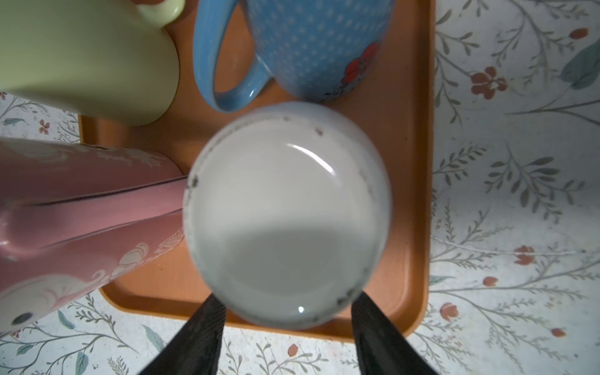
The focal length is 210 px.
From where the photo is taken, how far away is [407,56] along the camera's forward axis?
0.135 meters

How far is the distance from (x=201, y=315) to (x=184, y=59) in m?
0.171

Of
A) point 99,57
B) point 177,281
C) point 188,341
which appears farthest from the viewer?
point 177,281

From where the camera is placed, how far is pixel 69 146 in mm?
114

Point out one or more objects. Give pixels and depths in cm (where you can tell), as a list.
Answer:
- blue mug (308, 45): 8.9 cm
- pink mug (81, 211): 9.5 cm
- white mug (285, 211)

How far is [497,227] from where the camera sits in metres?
0.135

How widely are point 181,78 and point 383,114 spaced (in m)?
0.156

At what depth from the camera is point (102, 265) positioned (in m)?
0.109

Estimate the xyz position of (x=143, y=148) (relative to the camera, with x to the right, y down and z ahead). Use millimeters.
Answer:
(-125, -27, 180)

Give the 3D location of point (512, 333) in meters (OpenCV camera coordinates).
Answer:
(0.146, 0.092, 0.137)

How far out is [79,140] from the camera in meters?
0.179

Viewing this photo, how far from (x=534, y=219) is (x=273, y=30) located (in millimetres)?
184

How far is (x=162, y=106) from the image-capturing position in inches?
6.57

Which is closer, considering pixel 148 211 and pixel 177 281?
pixel 148 211

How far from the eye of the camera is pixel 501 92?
13.0cm

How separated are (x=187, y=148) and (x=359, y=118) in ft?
0.441

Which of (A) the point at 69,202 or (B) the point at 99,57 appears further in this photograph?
(B) the point at 99,57

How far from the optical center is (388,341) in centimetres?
6.3
